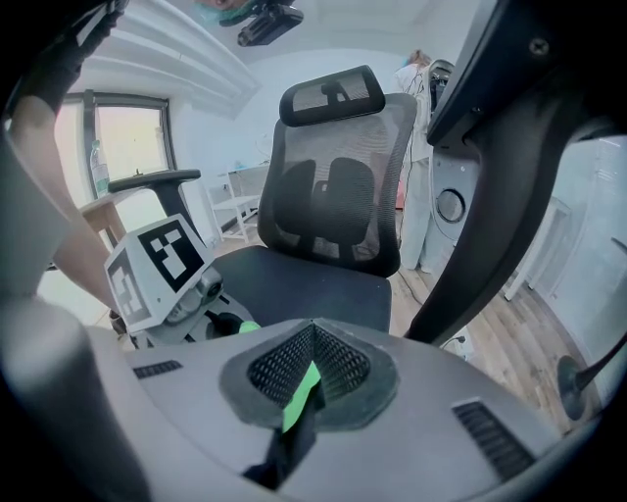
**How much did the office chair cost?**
Can't tell from the photo.

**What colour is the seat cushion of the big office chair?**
The office chair's seat cushion is black.

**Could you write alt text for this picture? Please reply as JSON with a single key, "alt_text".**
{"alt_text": "Fisheye view of a black mesh office chair in a bright room with a wood-look floor, with grey gripper parts and a black-and-white marker in the foreground."}

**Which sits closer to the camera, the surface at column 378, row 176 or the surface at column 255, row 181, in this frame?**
The surface at column 378, row 176.

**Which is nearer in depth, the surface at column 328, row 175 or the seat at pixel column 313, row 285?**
The seat at pixel column 313, row 285.

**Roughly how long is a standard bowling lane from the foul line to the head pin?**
It is 60 feet, or about 18.3 metres.

